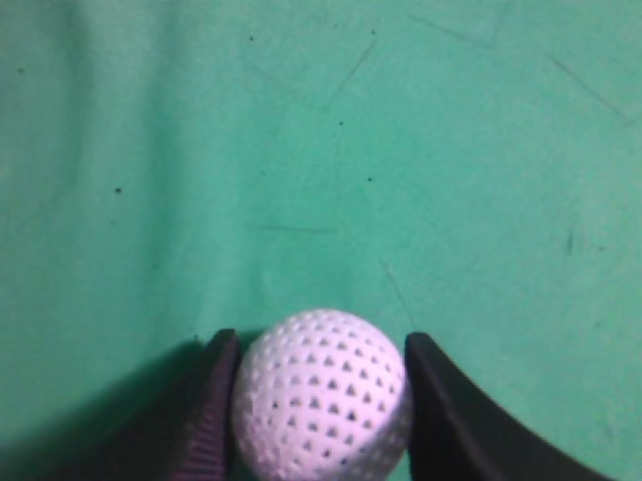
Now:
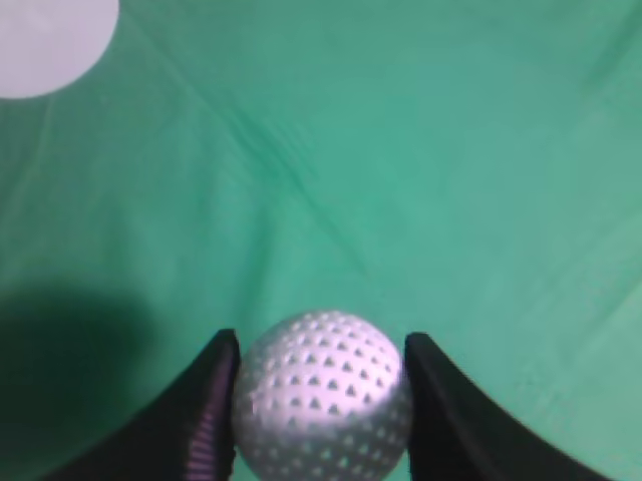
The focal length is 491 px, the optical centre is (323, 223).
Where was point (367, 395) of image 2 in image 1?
moved
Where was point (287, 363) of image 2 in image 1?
moved
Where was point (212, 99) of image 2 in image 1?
out of view
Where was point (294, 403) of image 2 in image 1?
moved
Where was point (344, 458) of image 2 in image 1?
moved
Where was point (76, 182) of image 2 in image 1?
out of view
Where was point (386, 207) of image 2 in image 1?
out of view
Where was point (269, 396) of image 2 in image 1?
moved
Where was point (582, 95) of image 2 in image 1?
out of view
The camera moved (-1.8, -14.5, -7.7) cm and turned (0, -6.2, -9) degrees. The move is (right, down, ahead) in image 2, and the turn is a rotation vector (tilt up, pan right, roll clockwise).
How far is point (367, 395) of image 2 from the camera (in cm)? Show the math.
Match in image 1: it moved, so can't triangulate
Estimated depth ≈ 9.3 cm
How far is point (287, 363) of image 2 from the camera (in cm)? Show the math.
Match in image 1: it moved, so can't triangulate
Estimated depth ≈ 9.6 cm
